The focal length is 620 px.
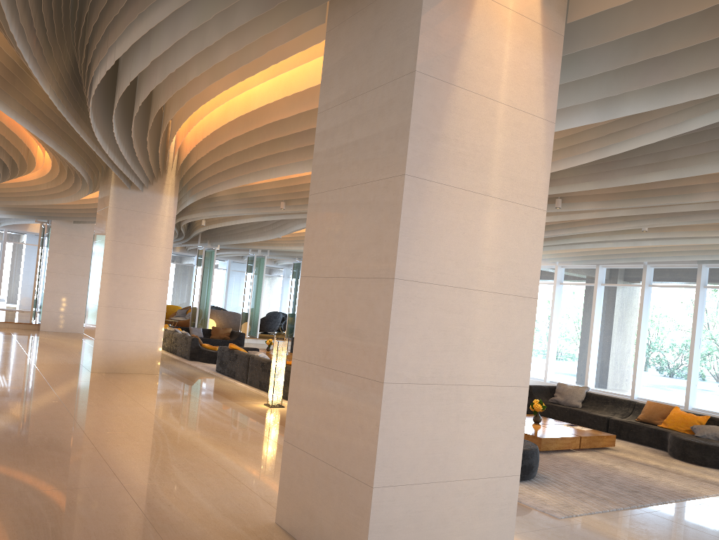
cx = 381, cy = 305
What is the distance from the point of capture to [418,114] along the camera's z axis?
3754mm

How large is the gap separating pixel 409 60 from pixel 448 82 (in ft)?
0.92

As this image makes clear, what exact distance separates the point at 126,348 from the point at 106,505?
784cm

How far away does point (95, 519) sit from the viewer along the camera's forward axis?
4.41 metres

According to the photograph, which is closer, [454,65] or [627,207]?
[454,65]

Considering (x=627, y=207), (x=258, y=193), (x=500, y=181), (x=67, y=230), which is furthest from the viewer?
(x=67, y=230)

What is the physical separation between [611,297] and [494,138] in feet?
43.5

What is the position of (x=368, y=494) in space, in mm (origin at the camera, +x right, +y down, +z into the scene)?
(-72, 1127, 3726)

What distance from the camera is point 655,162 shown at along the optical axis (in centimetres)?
703

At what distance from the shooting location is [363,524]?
3.75 meters

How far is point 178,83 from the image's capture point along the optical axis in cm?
648

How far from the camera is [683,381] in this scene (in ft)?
47.4

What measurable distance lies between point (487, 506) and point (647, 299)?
12613 mm

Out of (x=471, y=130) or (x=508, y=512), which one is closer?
(x=471, y=130)

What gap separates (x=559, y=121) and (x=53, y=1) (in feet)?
14.3

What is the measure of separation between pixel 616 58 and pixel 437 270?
7.56ft

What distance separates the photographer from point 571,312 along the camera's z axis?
17254 mm

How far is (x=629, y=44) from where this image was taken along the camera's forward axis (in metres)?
4.60

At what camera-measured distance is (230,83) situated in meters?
6.73

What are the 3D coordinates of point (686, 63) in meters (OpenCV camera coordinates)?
(2.20, -1.75, 4.49)

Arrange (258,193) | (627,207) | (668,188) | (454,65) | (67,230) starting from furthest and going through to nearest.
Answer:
1. (67,230)
2. (258,193)
3. (627,207)
4. (668,188)
5. (454,65)

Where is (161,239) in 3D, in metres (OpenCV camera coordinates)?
(-4.32, -1.31, 12.26)

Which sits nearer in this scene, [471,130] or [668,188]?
[471,130]
